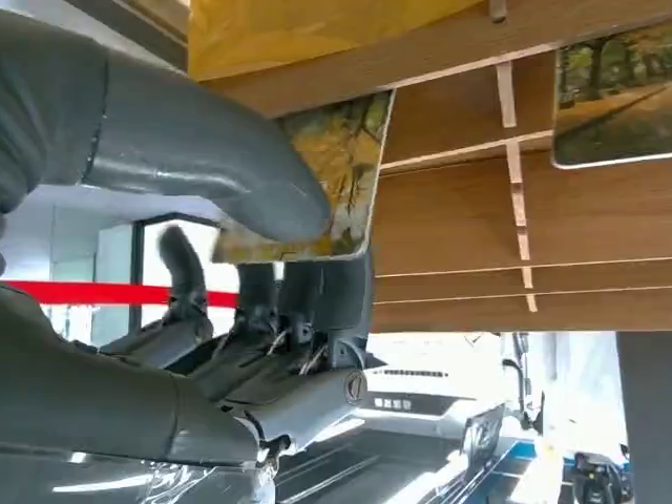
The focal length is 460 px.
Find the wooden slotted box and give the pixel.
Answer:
(558, 209)

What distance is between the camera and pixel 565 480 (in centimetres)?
194.0

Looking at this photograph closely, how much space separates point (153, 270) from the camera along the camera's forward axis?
3494 millimetres

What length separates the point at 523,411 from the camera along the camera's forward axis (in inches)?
82.06

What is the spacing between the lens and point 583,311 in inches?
9.18

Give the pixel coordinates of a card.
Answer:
(344, 146)
